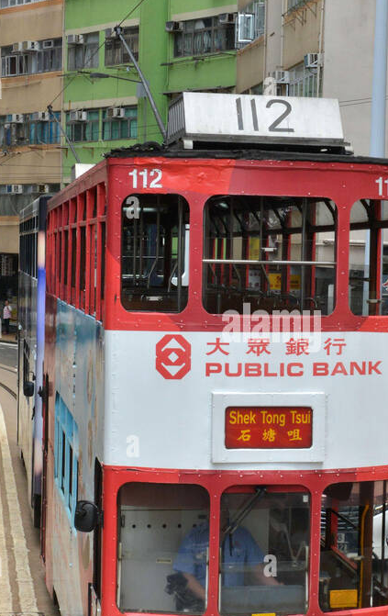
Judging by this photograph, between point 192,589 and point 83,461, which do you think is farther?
point 83,461

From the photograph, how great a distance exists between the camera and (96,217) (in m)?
7.86

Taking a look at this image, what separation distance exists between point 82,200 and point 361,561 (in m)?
3.11

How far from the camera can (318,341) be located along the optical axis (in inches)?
281

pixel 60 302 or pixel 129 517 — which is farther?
pixel 60 302

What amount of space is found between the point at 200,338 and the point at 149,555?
4.06ft

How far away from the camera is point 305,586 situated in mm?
7166

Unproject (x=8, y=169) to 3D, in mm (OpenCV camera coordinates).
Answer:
(-7541, -5635, 54835)

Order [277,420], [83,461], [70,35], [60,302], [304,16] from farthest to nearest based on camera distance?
[70,35], [304,16], [60,302], [83,461], [277,420]

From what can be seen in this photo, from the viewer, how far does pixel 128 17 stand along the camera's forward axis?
47.6 meters

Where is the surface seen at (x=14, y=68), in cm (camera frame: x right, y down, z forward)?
(-721, -962, 5428)

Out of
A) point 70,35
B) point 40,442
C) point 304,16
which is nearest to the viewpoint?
point 40,442

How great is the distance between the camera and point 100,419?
7370 millimetres

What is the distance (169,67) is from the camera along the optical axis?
4658 centimetres

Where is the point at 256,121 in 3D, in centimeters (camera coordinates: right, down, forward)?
(38, -113, 807)

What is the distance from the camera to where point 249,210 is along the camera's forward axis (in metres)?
8.65

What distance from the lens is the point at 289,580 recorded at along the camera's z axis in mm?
7165

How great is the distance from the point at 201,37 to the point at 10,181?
13.2m

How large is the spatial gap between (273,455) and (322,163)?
1592 mm

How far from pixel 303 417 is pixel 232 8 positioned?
122 ft

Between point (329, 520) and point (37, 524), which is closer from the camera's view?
point (329, 520)

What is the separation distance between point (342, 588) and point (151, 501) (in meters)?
1.18

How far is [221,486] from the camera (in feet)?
23.1
